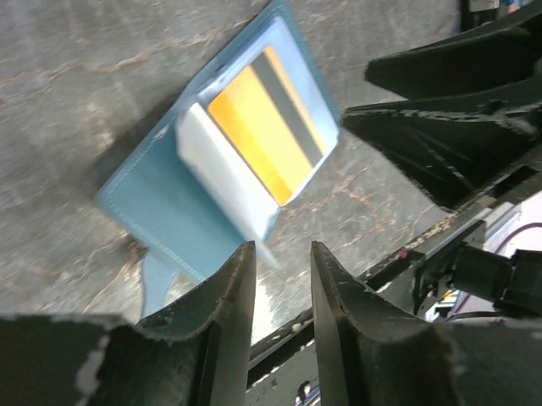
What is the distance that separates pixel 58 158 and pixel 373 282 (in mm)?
317

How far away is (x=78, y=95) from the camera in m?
0.164

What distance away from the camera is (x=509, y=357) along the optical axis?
3.0 centimetres

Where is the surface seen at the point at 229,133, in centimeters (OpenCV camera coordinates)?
(-2.2, -3.8, 20.4)

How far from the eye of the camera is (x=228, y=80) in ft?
0.644

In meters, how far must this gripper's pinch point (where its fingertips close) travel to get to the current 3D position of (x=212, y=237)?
0.085

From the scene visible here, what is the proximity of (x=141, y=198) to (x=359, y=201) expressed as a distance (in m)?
0.196

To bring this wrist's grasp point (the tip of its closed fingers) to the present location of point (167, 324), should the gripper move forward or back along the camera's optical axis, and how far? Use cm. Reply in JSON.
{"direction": "back", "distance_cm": 7.8}

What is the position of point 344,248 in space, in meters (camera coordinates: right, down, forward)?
(0.066, 0.040, 0.325)

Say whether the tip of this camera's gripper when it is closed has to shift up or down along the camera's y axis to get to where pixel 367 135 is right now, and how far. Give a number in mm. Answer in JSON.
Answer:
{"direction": "up", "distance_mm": 56}

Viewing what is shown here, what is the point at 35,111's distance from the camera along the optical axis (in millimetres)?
156

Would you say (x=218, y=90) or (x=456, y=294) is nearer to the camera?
(x=218, y=90)

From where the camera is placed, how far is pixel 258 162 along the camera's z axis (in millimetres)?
221

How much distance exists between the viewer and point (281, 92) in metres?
0.220

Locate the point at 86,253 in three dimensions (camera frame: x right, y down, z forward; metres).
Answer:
(-0.090, 0.025, 0.182)

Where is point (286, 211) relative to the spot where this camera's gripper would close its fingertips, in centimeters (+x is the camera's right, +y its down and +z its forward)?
(0.7, -1.3, 11.7)

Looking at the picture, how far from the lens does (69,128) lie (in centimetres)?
16.5

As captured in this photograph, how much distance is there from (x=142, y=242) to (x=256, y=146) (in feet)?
0.271

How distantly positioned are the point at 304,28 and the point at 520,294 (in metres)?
0.376

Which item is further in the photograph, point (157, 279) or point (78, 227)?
point (157, 279)

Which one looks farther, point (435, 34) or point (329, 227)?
point (435, 34)

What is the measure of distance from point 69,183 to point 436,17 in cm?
34.1

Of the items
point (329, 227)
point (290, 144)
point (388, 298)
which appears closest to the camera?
point (290, 144)

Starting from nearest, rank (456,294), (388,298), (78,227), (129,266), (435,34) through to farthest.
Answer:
(78,227) → (129,266) → (435,34) → (388,298) → (456,294)

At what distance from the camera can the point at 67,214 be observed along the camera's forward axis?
17.3 centimetres

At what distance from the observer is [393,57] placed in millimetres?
213

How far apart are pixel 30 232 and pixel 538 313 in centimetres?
46.0
